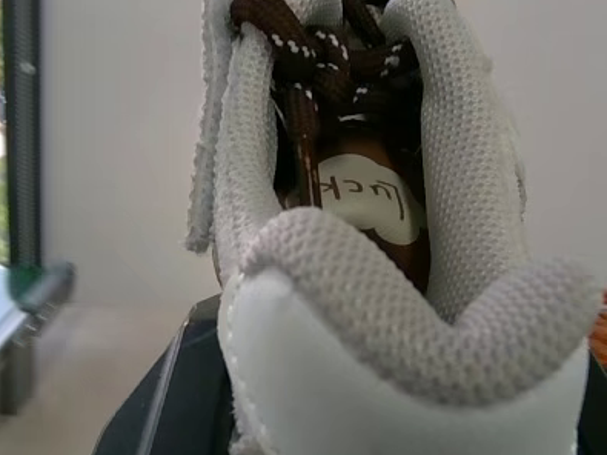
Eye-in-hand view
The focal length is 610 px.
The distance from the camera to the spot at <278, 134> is 9 centimetres.
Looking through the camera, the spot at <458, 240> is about 8 centimetres away.
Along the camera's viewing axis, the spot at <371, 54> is 10 centimetres out.
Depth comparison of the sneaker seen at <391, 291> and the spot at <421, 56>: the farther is the spot at <421, 56>.
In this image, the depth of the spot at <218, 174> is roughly 8 centimetres.
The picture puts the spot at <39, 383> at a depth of 46 centimetres.
